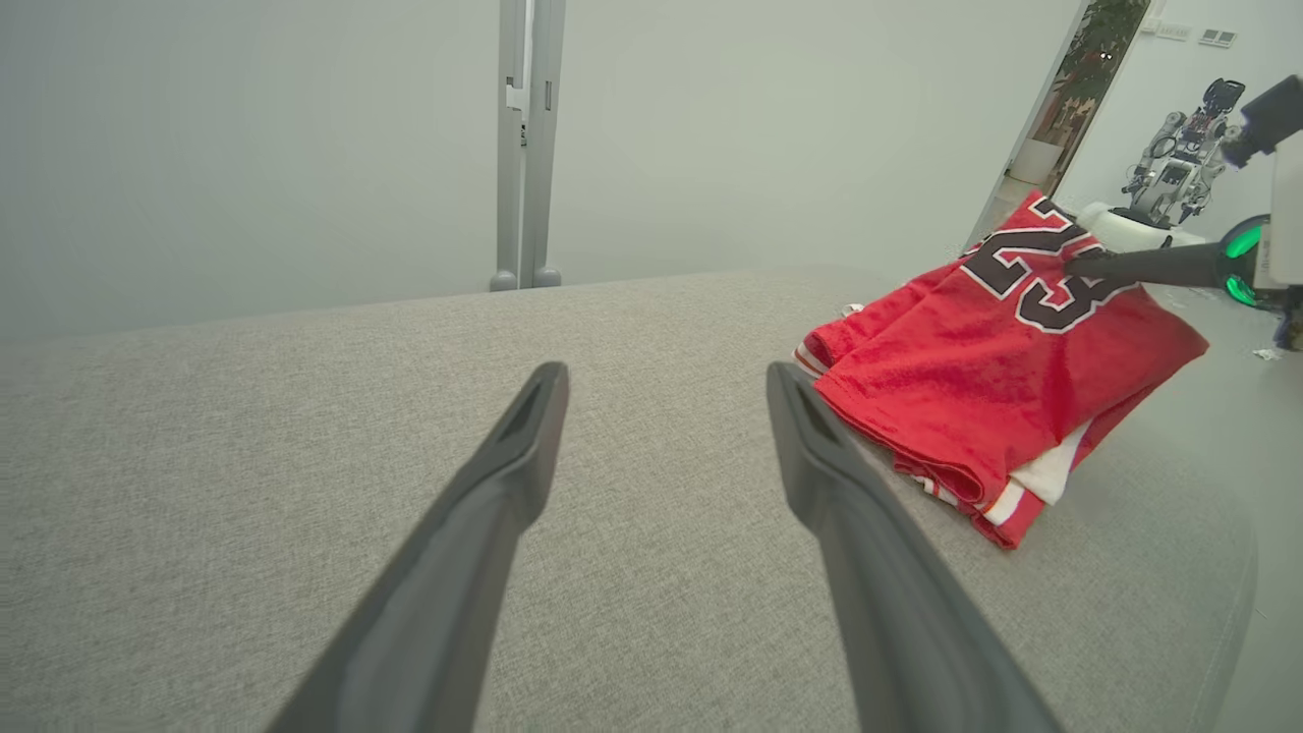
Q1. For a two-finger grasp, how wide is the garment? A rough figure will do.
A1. ~192 mm

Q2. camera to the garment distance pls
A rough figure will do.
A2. ~319 mm

